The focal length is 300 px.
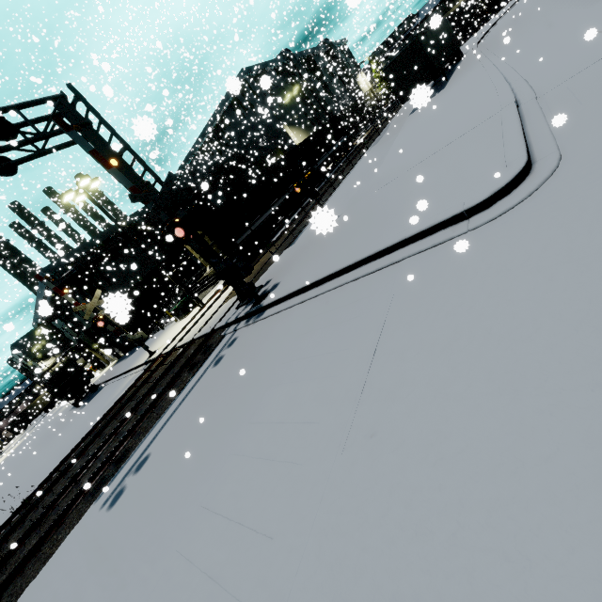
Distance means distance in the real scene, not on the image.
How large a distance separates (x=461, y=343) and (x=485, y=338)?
0.27 metres

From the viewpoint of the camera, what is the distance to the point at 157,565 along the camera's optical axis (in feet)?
14.2

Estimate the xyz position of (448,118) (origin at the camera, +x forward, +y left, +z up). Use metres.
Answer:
(12.32, -6.03, 7.45)

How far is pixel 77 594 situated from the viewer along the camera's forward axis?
16.9ft

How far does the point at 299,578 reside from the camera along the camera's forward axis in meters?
2.82

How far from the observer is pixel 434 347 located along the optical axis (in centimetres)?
385

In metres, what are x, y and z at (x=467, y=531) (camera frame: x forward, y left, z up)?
(2.25, -1.24, -1.72)

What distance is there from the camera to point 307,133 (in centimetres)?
4475

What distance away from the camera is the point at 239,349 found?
918cm

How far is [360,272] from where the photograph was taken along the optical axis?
7086 mm

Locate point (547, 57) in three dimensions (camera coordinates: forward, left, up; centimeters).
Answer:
(1020, -836, 824)

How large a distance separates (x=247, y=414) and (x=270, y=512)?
231 cm

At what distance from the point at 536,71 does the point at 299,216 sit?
45.9 feet

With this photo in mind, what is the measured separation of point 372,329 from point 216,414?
410cm

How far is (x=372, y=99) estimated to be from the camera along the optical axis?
2621 inches

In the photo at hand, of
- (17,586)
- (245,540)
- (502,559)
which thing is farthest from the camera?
(17,586)

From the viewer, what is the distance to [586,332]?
2734mm

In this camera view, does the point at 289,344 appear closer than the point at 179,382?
Yes

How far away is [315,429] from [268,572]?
1589 millimetres

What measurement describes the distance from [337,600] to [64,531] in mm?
8716

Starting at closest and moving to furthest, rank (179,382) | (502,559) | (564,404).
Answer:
(502,559) → (564,404) → (179,382)

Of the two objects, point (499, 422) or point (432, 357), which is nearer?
point (499, 422)
